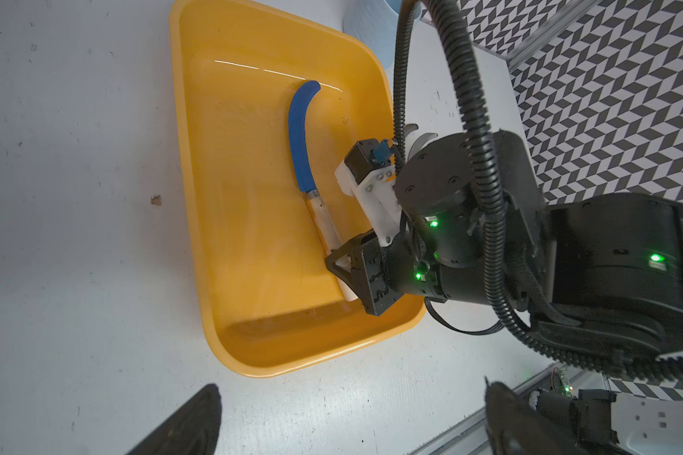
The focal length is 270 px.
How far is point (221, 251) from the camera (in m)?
0.285
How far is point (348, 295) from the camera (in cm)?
33.4
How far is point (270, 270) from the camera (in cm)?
30.7
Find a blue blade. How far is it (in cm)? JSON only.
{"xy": [307, 91], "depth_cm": 36.2}
